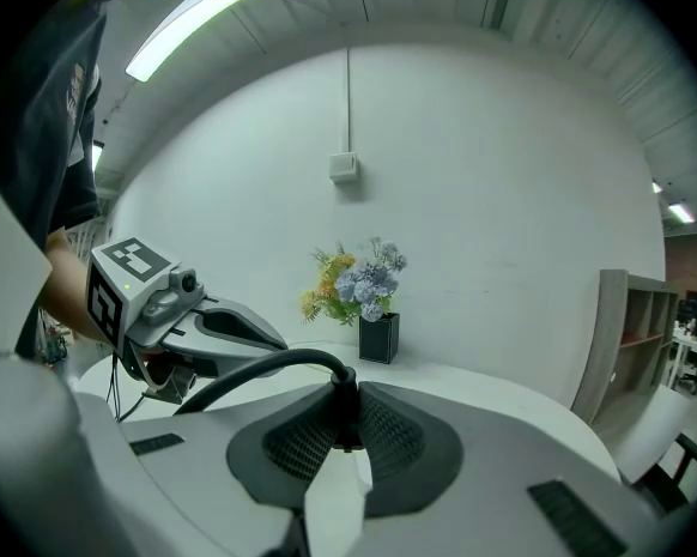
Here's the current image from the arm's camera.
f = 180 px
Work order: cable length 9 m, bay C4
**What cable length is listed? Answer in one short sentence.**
The listed cable length is 9 m.

**Could you tell me how far apart the surface at (x=343, y=128) and the surface at (x=501, y=203) really are?**
558 mm.

**Give the depth of the surface at (x=240, y=180) relative to the camera.**
641 mm.

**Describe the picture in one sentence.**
A wide-angle view shows grippers over a white table with a pot of yellow and blue flowers against a pale wall, and a person at the left.

**So how far away from us is the point at (x=343, y=418) in this picture?**
97 mm.

**How far away from the viewer does the surface at (x=476, y=298) sit?**
458 mm.

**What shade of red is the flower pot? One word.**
Black

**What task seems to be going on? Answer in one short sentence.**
Someone seems to be handling a cable with two grippers.

